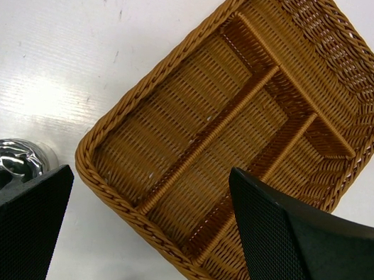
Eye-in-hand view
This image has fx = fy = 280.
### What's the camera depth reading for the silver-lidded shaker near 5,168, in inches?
8.5 in

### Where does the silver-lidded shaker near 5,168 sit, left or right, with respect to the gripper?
Left

